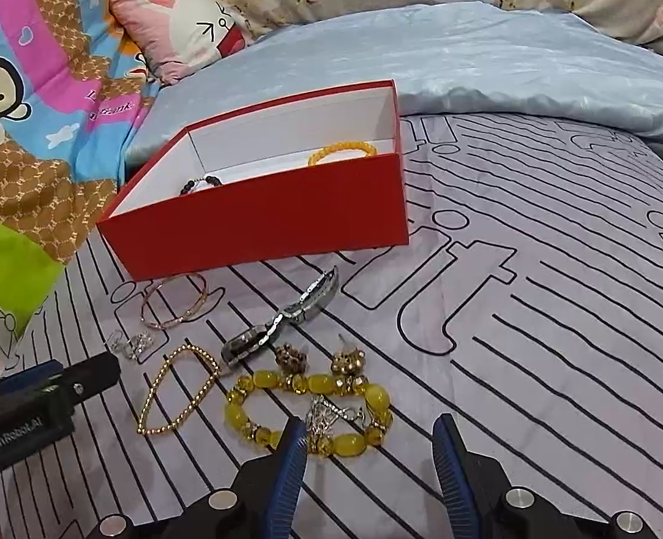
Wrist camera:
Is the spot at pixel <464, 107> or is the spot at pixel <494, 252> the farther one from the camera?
The spot at pixel <464, 107>
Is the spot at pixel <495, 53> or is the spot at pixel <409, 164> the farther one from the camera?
The spot at pixel <495, 53>
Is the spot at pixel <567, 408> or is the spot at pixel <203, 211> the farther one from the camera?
The spot at pixel <203, 211>
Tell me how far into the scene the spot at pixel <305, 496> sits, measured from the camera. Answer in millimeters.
~146 mm
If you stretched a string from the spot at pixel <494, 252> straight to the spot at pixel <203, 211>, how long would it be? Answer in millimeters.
~189 mm
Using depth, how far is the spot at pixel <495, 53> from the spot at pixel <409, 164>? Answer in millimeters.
~387 mm
